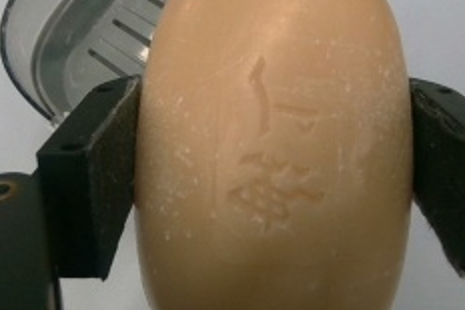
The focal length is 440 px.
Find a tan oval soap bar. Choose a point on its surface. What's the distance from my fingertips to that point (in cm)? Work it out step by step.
Where the fingertips would meet: at (261, 99), depth ≈ 10.8 cm
Tan oval soap bar: at (273, 143), depth ≈ 7.9 cm
Forward = object depth − fingertip depth = 7.9 − 10.8 = -2.9 cm
Right of the fingertips ≈ 0.1 cm
Down from the fingertips ≈ 0.9 cm
Total distance = √(forward² + right² + down²) = √((-2.9)² + 0.1² + 0.9²) = 3.0 cm
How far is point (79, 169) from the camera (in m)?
0.071
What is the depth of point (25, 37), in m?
0.163
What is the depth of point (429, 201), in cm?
9.0
